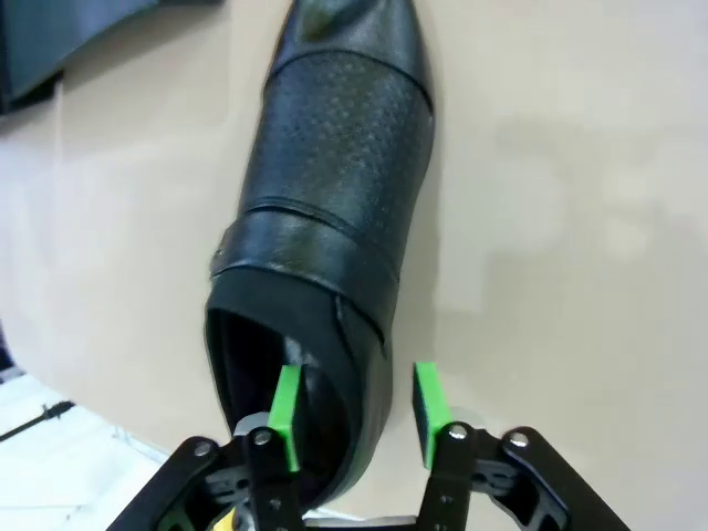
<question>The point at <614, 243> to the shoe at <333, 199>, how far, in mm? Digits only.</question>
<answer>135</answer>
<question>Estimate the distance from the camera to the shoe at <333, 199>. Report lengths in mm. Digits only.</question>
<answer>141</answer>
<question>In the actual world, the point at <352, 42> is how far from the point at <455, 68>, in mm? Digits only.</question>
<answer>56</answer>
<question>Note to self: check how much farther the point at <38, 293> is from the camera than the point at <620, 418>. Report lengths in mm. Digits only.</question>
<answer>196</answer>
<question>Camera-to-point at <352, 42> range, in mm? Digits only.</question>
<answer>148</answer>
